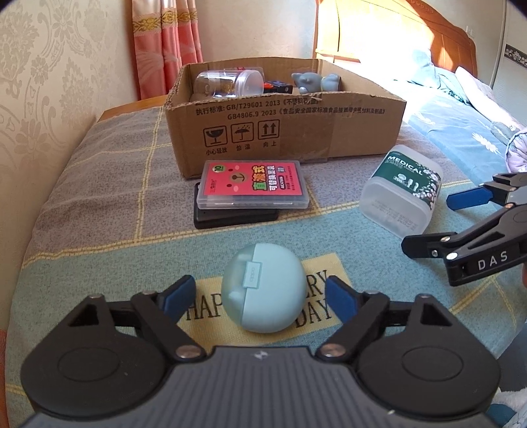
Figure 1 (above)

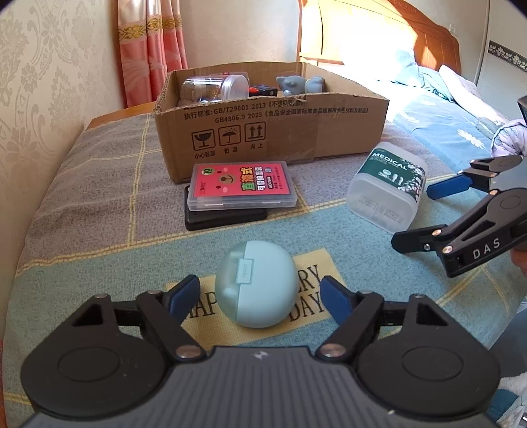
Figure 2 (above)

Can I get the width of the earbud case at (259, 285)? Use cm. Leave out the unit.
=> 5.0
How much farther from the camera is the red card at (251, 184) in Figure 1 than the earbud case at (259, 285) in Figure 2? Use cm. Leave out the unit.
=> 6.0
